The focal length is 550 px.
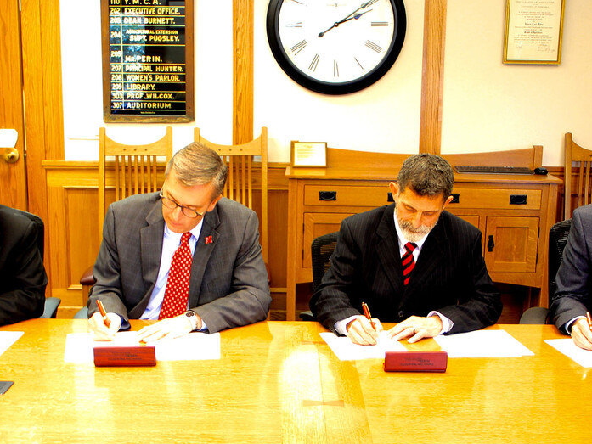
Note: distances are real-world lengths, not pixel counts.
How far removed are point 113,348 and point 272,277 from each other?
96.9 inches

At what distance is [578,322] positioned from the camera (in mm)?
1681

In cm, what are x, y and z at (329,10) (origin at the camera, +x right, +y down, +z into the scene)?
(22, -141, 366)

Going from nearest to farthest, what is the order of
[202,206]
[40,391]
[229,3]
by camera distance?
1. [40,391]
2. [202,206]
3. [229,3]

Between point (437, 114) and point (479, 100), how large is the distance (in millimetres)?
299

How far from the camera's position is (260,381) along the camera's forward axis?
1360 millimetres

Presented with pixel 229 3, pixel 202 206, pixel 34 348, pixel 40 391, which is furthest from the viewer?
pixel 229 3

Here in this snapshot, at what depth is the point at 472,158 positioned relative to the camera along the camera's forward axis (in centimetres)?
372

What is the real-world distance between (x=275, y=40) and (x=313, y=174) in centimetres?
98

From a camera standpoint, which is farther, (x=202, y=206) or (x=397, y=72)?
(x=397, y=72)

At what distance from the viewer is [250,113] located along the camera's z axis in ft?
12.2

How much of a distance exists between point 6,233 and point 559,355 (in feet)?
6.03

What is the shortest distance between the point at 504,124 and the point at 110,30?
2.71m

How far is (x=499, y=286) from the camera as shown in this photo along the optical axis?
12.6 ft

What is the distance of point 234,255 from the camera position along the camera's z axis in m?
2.03

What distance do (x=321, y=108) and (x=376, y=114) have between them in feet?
1.24

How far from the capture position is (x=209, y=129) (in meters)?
3.78

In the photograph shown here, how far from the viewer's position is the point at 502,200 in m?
3.26

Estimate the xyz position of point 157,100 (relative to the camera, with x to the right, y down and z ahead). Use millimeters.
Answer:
(-931, -818, 3732)

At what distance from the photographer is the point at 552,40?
3.62 metres

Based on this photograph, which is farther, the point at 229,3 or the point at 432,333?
the point at 229,3

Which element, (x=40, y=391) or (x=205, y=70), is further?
(x=205, y=70)

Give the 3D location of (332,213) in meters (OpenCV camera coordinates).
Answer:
(0.22, -0.05, 3.32)
